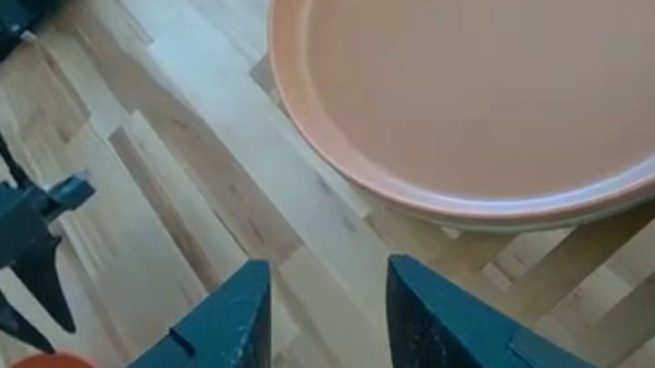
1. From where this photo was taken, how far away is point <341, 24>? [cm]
25.9 centimetres
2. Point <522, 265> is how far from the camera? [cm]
22.3 centimetres
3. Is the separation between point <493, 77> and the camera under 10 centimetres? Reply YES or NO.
NO
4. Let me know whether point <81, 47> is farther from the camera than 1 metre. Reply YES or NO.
NO
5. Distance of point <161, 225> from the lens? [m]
0.502 metres
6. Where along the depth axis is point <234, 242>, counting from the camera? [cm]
47.0 centimetres
